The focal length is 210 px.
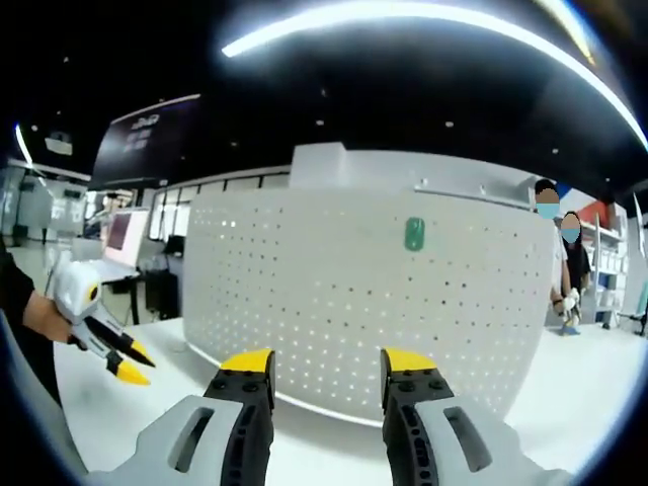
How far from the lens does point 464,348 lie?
0.232 m

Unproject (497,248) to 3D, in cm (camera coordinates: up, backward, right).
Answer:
(0.2, -22.5, 23.1)

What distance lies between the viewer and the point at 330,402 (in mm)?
290

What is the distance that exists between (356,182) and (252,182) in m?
2.232

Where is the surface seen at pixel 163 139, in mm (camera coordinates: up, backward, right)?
(366, -480, -541)

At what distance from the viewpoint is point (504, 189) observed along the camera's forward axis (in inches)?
80.59

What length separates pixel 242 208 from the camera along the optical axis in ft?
1.191

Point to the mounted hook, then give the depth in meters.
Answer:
(414, 234), 0.266 meters

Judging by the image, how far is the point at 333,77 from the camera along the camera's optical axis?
1.731 m

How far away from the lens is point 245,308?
0.350m

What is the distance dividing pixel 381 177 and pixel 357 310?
2693 millimetres

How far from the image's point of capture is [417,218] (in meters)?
0.265

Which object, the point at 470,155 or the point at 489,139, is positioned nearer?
the point at 489,139

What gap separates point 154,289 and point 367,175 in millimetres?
3093

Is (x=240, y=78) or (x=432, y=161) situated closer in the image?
(x=240, y=78)

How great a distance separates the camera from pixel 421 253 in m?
0.262

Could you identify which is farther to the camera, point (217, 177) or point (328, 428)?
point (217, 177)

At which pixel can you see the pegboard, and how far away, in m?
(354, 293), 0.289 m

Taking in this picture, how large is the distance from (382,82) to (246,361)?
2.463 metres
